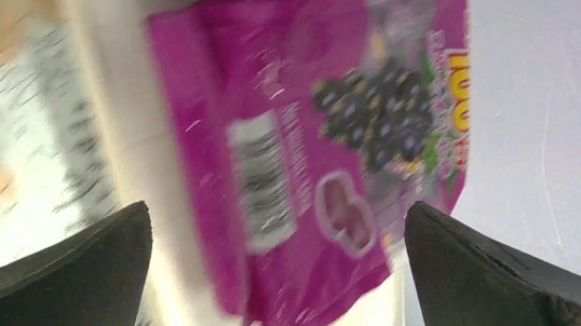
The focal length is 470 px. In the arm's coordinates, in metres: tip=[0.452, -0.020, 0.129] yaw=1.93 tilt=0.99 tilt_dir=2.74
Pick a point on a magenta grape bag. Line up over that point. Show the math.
Magenta grape bag: at (314, 58)
Where the gripper would land: (238, 200)
Gap right in the image ≈ 0.026 m
Gap up in the image ≈ 0.047 m
Image right, in the arm's axes = (cos(yaw), sin(yaw)) = (cos(1.93), sin(1.93)) = (-0.352, 0.936)
Image up, in the arm's axes = (-sin(yaw), cos(yaw)) = (-0.936, -0.352)
Move = gap right × image right + gap up × image up = 0.026 × (-0.352, 0.936) + 0.047 × (-0.936, -0.352) = (-0.053, 0.008) m
Target = tip + move = (0.452, -0.020) + (-0.053, 0.008) = (0.399, -0.012) m
Distance to move = √((-0.053)² + 0.008²) = 0.054 m
Lined up already (within 0.02 m)? 0.054 ≥ 0.02, so no
